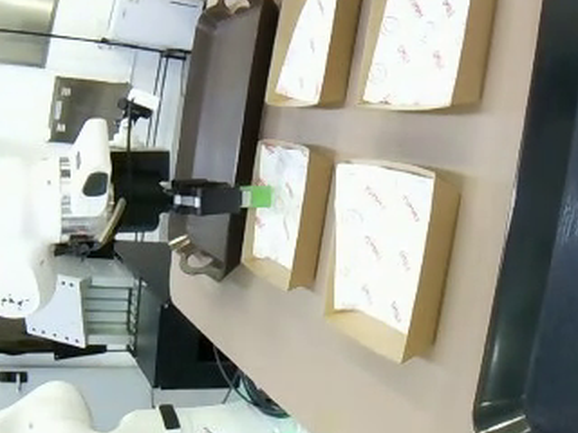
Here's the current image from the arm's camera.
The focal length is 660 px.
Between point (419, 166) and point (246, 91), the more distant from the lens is point (246, 91).
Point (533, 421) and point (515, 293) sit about 0.082 metres from each other.
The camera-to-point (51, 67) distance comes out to 3.790 metres.
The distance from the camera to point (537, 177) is 0.372 metres.
